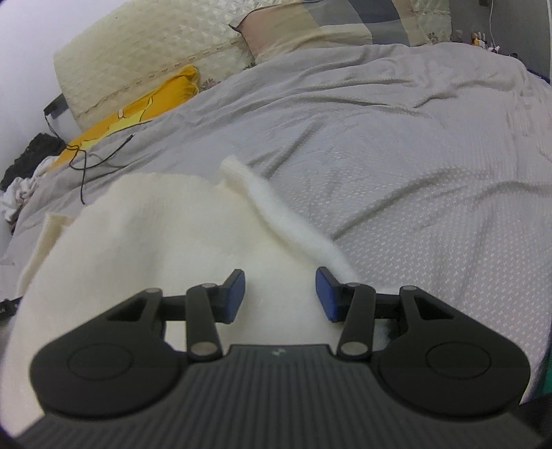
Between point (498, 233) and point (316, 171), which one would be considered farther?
point (316, 171)

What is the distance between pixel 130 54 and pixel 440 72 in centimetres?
107.5

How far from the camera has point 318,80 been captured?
515mm

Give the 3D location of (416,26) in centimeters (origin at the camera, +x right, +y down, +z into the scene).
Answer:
(56.9, -81.1, 75.0)

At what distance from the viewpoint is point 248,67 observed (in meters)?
0.89

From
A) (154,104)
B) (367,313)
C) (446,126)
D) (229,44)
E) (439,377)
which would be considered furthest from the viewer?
(229,44)

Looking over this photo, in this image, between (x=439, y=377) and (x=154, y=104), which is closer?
(x=439, y=377)

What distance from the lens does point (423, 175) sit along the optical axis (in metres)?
0.22

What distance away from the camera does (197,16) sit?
0.72 meters

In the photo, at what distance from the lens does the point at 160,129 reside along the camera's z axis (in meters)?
0.54

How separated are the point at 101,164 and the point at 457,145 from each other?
28.63 inches

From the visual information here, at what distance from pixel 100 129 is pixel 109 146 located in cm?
34.3

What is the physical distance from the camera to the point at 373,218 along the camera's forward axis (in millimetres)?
215

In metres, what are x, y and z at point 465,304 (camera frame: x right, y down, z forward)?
(0.124, 0.059, 0.134)

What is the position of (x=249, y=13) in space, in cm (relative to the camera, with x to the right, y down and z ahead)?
(-11.3, -71.6, 68.9)

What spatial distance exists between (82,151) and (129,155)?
0.26 meters

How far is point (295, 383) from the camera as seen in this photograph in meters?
0.05

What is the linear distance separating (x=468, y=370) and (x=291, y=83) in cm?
58.8

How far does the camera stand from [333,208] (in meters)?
0.24

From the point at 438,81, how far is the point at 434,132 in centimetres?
26.1

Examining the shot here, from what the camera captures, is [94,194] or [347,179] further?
[94,194]

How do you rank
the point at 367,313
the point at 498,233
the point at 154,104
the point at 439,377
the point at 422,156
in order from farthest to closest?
the point at 154,104
the point at 422,156
the point at 498,233
the point at 367,313
the point at 439,377

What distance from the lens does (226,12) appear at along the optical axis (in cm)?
73.2
